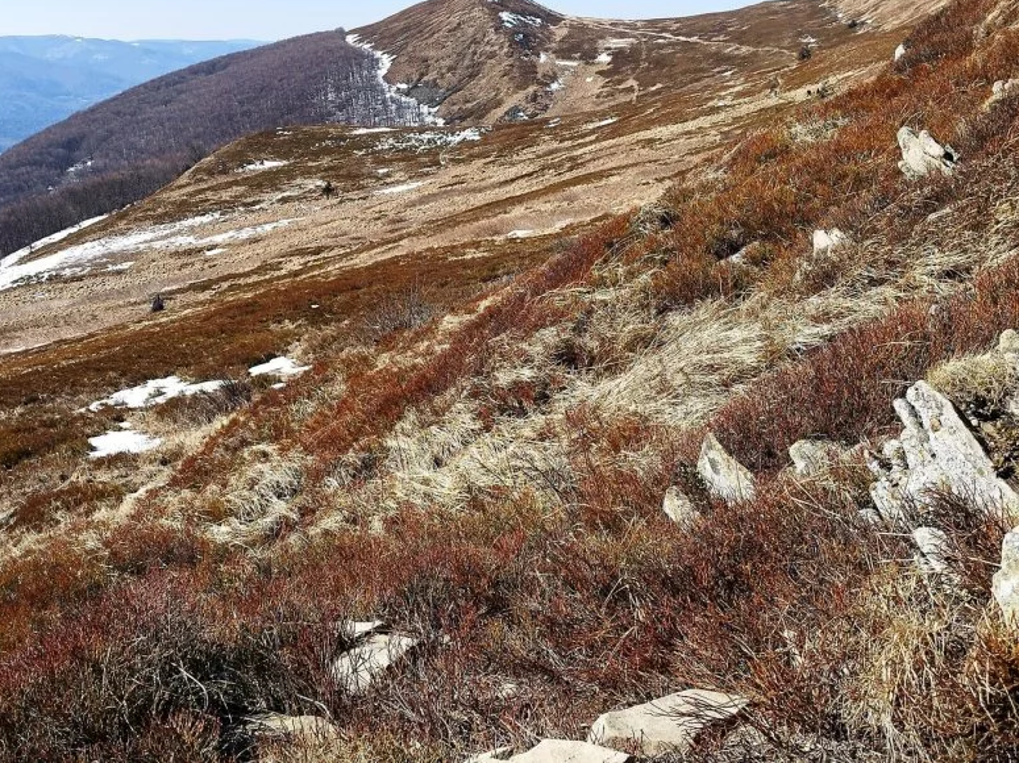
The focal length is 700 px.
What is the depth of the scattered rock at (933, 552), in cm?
395.3
